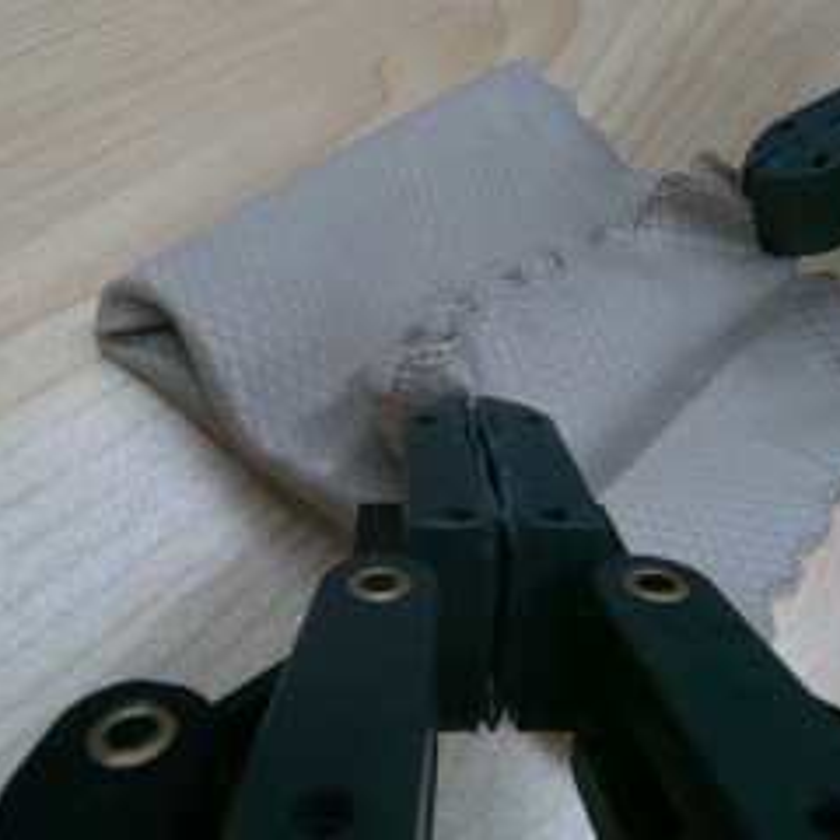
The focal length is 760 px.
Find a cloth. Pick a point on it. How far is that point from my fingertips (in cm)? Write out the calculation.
Where the fingertips would meet: pixel (460, 471), depth ≈ 11.4 cm
Cloth: pixel (470, 260), depth ≈ 15.4 cm
Forward = object depth - fingertip depth = 15.4 - 11.4 = 4.0 cm
Right of the fingertips ≈ 0.5 cm
Down from the fingertips ≈ -4.0 cm
Straight-line distance = √(forward² + right² + down²) = √(4.0² + 0.5² + (-4.0)²) = 5.7 cm
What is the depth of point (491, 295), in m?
0.126
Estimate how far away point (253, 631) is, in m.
0.116
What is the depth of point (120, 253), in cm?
14.8
